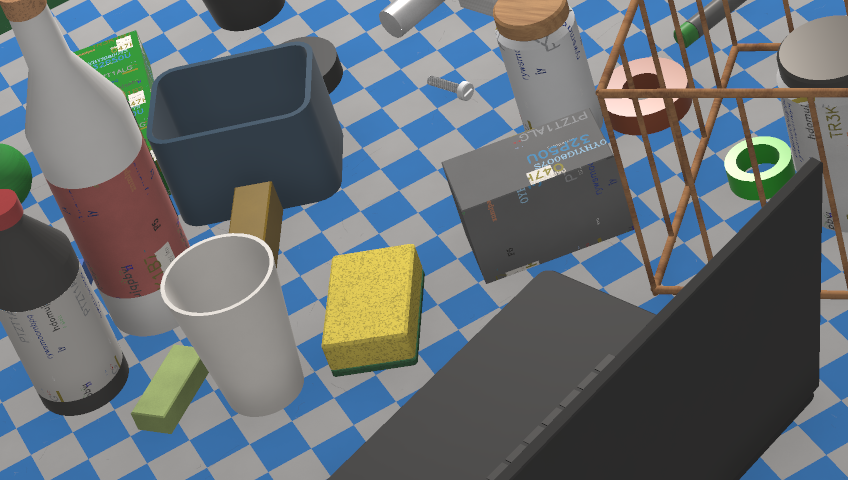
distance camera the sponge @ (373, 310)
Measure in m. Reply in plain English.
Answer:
1.82 metres or so.
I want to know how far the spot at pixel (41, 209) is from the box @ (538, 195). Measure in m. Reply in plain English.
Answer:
Best guess: 0.46 metres.
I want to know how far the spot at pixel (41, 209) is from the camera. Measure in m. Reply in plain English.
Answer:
Somewhere near 2.06 metres.
